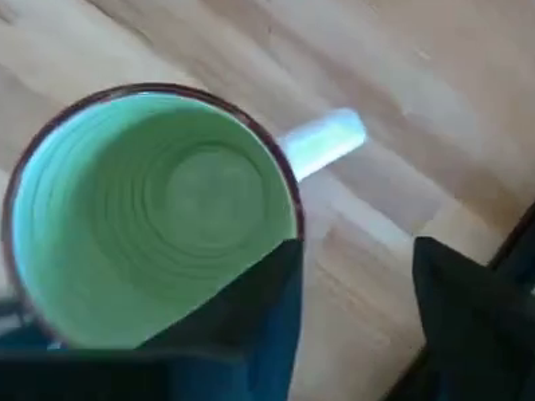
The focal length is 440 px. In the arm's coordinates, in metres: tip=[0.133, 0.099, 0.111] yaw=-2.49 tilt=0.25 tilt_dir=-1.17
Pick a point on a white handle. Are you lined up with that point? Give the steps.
White handle: at (318, 142)
Spot straight below the gripper: (332, 195)
Gap right in the picture: about -0.007 m
Gap up in the picture: about 0.025 m
Picture right, in the arm's axes = (cos(yaw), sin(yaw)) = (cos(-2.49), sin(-2.49)) = (-0.795, -0.606)
Picture up, in the arm's axes = (-sin(yaw), cos(yaw)) = (0.606, -0.795)
Move = gap right * picture right + gap up * picture up = -0.007 * (-0.795, -0.606) + 0.025 * (0.606, -0.795) = (0.021, -0.016) m
Target = tip + move = (0.133, 0.099) + (0.021, -0.016) = (0.154, 0.083) m
Length of the move = sqrt(0.021^2 + (-0.016)^2) = 0.026 m
Lined up (within 0.02 m)? 0.026 >= 0.02, so no
